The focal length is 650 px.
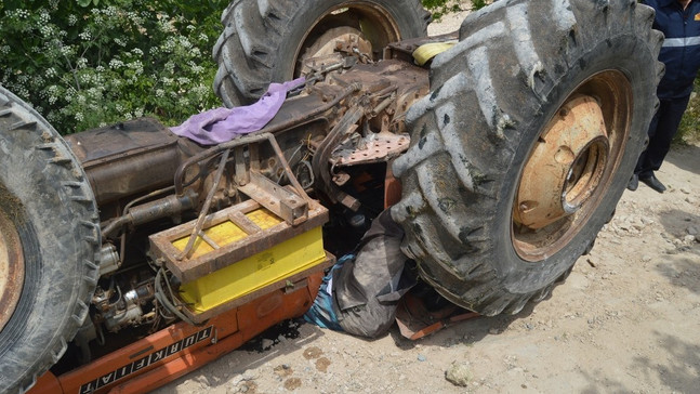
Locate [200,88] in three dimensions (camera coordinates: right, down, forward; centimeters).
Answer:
(-129, -94, 562)

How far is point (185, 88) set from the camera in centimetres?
600

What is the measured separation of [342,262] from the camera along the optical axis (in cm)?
364

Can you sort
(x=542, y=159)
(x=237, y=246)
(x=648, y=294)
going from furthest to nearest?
(x=648, y=294) → (x=542, y=159) → (x=237, y=246)

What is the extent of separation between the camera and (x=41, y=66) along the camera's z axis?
18.0ft

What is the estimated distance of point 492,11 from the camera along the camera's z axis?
272 cm

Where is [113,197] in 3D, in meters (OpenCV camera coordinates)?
(-0.97, 0.00, 2.67)

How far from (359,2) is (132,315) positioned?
8.22 feet

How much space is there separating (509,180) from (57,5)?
4688 millimetres

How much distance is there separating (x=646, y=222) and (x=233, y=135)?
3.13 m

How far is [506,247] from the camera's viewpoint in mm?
2990

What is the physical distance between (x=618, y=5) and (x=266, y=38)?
6.50 ft

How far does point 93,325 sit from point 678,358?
109 inches

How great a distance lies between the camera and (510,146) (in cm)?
260

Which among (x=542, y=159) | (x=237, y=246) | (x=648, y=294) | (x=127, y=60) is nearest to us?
(x=237, y=246)

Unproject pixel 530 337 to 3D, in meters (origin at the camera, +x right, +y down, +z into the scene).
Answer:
(0.95, 0.74, 3.43)

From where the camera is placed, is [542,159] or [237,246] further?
[542,159]

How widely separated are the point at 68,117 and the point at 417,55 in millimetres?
3220

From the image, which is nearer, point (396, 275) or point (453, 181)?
point (453, 181)

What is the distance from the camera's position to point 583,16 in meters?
2.69

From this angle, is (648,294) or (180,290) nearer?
(180,290)

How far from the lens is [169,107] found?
18.6 feet

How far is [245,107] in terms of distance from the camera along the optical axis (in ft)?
10.5
